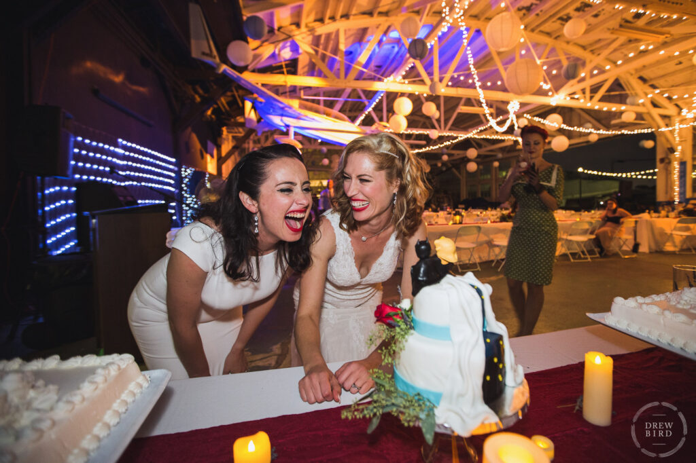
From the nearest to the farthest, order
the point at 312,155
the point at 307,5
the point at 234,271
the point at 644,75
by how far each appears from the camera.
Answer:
the point at 234,271 → the point at 307,5 → the point at 644,75 → the point at 312,155

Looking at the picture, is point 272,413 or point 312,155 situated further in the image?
point 312,155

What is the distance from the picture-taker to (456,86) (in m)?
12.2

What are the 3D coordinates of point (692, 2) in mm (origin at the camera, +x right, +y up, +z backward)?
(3872, 2575, -3555)

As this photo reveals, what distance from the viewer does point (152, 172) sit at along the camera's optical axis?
22.5 ft

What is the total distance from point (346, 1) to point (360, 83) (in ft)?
6.33

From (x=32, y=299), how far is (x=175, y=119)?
19.5ft

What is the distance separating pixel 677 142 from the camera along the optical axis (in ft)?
38.1

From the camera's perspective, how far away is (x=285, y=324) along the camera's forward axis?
155 inches

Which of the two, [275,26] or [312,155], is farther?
[312,155]

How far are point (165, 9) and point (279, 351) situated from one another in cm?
547

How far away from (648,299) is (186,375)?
92.4 inches

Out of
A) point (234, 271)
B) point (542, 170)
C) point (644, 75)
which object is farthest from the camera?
point (644, 75)

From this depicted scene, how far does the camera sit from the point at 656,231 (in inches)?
352

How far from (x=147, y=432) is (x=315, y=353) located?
0.60m

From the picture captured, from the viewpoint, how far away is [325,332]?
210cm

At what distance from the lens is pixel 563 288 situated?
5.35 m

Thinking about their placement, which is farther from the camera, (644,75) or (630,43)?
(644,75)

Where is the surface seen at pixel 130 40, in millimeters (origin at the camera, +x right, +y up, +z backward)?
(-3960, 3479, -5758)

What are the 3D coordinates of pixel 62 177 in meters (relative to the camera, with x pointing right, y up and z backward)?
(-3.12, 0.59, -3.47)

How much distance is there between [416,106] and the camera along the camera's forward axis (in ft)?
53.5

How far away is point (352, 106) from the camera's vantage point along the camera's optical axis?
54.7 feet

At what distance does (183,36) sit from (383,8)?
14.6ft
